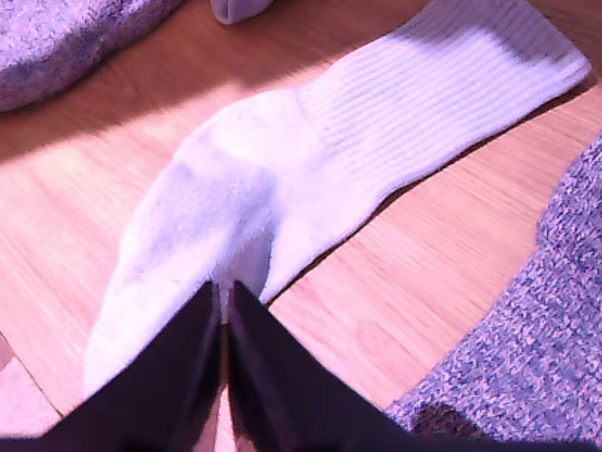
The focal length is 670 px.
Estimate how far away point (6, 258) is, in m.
0.300
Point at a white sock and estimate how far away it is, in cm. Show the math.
Location: (273, 182)
Endpoints: (102, 305), (528, 6)
Apparent span = sqrt((528 - 102)**2 + (305 - 6)**2) = 520 px
Physical span ~ 20.2 cm
Depth = focal length * physical span / apparent span = 670 * 20.2 / 520 = 26.0 cm
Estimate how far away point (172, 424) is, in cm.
8.0
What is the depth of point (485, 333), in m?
0.216
